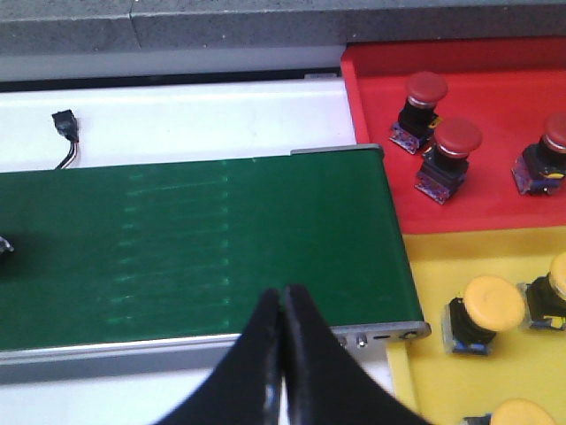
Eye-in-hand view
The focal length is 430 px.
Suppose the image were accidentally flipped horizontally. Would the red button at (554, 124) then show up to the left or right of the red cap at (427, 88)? Left
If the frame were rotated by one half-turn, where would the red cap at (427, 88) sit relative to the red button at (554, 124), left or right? Right
